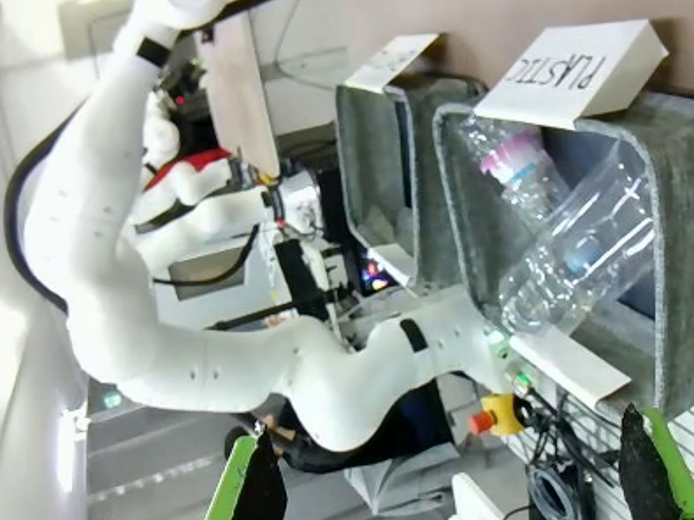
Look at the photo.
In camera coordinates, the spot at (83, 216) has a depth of 22.1 inches.
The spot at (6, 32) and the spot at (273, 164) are 181.3 inches apart.
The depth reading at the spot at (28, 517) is 115.7 inches.
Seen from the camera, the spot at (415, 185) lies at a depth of 26.1 inches.
